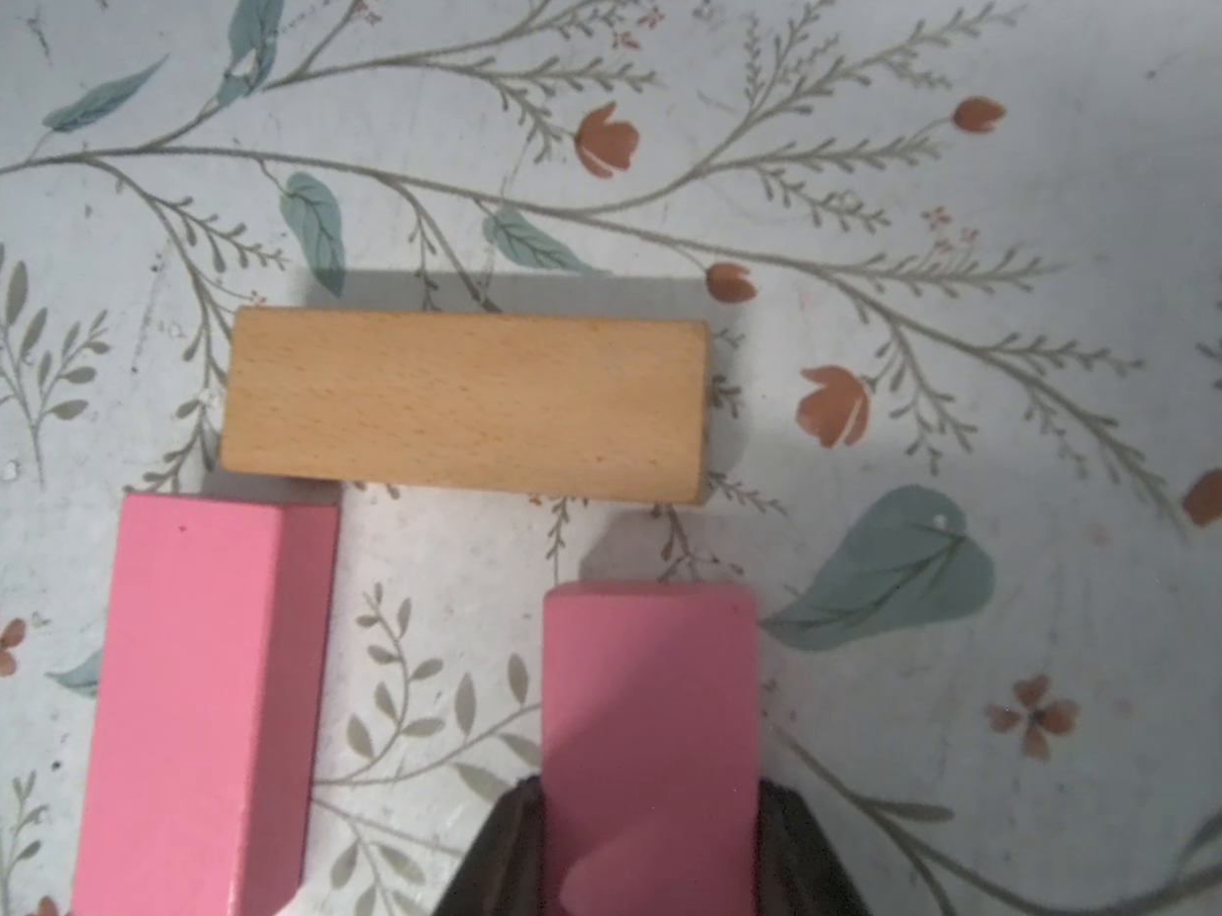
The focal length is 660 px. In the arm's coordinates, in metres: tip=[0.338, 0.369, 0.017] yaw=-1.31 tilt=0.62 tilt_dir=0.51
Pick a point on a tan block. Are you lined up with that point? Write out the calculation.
Tan block: pixel (466, 407)
Going straight down, the gripper lands at: (661, 827)
Error right in the image ≈ -0.027 m
Error up in the image ≈ 0.056 m
Image right, in the arm's axes = (cos(yaw), sin(yaw)) = (cos(-1.31), sin(-1.31)) = (0.258, -0.966)
Image up, in the arm's axes = (-sin(yaw), cos(yaw)) = (0.966, 0.258)
Move = error right × image right + error up × image up = -0.027 × (0.258, -0.966) + 0.056 × (0.966, 0.258) = (0.047, 0.041) m
Target = tip + move = (0.338, 0.369) + (0.047, 0.041) = (0.385, 0.410) m
Length of the move = √(0.047² + 0.041²) = 0.062 m
Lined up (within 0.02 m)? 0.062 ≥ 0.02, so no
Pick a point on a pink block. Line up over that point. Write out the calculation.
Pink block: pixel (654, 688)
Going straight down, the gripper lands at: (661, 827)
Error right in the image ≈ 0.002 m
Error up in the image ≈ 0.021 m
Image right, in the arm's axes = (cos(yaw), sin(yaw)) = (cos(-1.31), sin(-1.31)) = (0.258, -0.966)
Image up, in the arm's axes = (-sin(yaw), cos(yaw)) = (0.966, 0.258)
Move = error right × image right + error up × image up = 0.002 × (0.258, -0.966) + 0.021 × (0.966, 0.258) = (0.021, 0.003) m
Target = tip + move = (0.338, 0.369) + (0.021, 0.003) = (0.359, 0.372) m
Length of the move = √(0.021² + 0.003²) = 0.021 m
Lined up before moving (within 0.02 m)? 0.021 ≥ 0.02, so no
